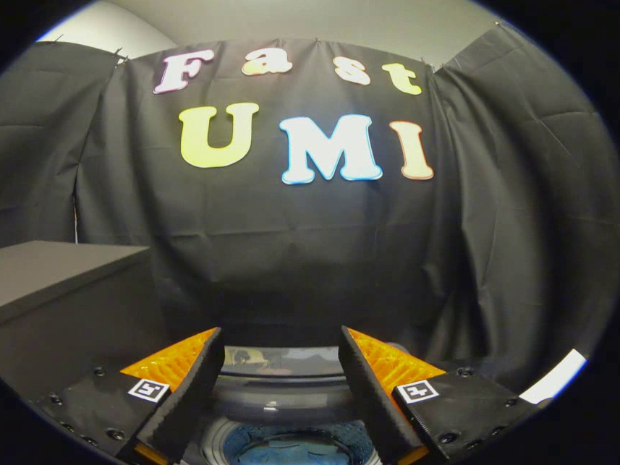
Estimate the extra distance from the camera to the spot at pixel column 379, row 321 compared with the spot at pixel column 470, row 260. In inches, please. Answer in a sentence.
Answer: With the spot at pixel column 470, row 260 set to zero depth, the spot at pixel column 379, row 321 sits at 5.7 in.
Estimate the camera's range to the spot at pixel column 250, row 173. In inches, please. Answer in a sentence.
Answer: The camera depth at the spot at pixel column 250, row 173 is 31.6 in.
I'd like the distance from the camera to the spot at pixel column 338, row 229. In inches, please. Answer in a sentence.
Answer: Relative to the camera, the spot at pixel column 338, row 229 sits at a depth of 31.8 in.
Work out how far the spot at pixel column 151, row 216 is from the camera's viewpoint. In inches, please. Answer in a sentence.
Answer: In this image, the depth of the spot at pixel column 151, row 216 is roughly 29.4 in.
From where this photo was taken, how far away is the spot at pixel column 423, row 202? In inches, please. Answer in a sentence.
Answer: From where the picture was taken, the spot at pixel column 423, row 202 is about 34.0 in away.
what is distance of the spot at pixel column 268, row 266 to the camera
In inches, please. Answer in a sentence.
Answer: The camera is separated from the spot at pixel column 268, row 266 by 31.0 in.
